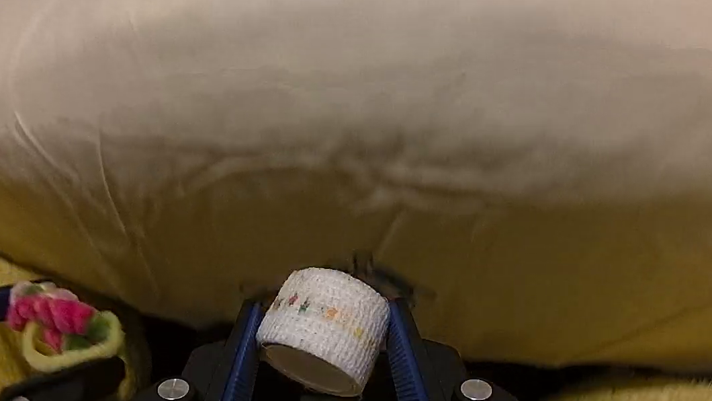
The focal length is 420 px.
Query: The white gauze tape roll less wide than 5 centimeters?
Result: yes
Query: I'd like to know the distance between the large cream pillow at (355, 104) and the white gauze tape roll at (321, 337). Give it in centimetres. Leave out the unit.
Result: 7.3
